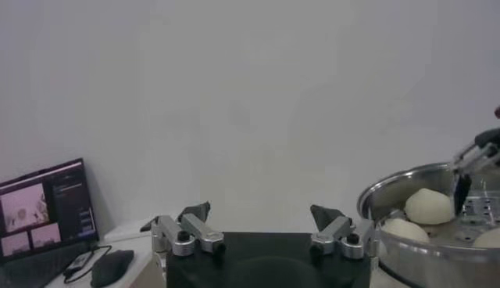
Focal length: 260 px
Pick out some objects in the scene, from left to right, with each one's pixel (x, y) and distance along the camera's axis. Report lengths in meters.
1. black computer mouse: [111, 267], 0.499 m
2. white steamed bun: [398, 227], 0.397 m
3. white steamed bun: [426, 206], 0.457 m
4. metal steamer pot: [450, 260], 0.290 m

